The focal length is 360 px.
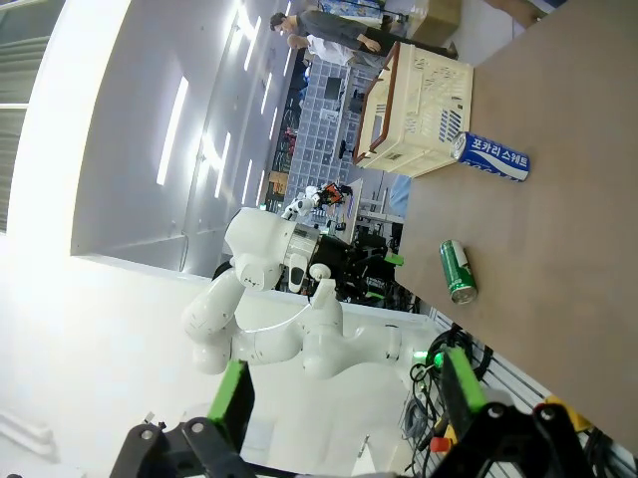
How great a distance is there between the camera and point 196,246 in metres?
4.37

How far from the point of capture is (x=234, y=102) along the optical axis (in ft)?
14.77

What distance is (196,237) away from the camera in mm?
4320

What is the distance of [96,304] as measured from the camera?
1811 millimetres

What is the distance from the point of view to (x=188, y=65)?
2952 millimetres

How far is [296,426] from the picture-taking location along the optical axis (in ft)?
6.56

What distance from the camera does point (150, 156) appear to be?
8.794 ft

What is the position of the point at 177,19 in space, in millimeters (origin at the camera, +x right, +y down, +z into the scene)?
(-1204, -1889, 2409)

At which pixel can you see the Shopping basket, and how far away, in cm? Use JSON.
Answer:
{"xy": [415, 125], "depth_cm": 73.6}

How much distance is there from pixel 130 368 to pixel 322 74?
214.38 inches

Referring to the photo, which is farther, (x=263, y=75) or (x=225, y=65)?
(x=263, y=75)

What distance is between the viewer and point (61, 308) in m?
1.79

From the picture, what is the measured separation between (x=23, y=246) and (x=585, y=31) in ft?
8.74

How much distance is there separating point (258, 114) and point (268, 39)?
126.7cm

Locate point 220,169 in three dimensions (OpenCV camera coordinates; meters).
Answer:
(-1.385, -1.048, 4.672)

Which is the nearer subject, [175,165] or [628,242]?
[628,242]

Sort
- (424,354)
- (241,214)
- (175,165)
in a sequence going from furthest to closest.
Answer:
1. (175,165)
2. (424,354)
3. (241,214)

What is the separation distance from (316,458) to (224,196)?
3915 millimetres
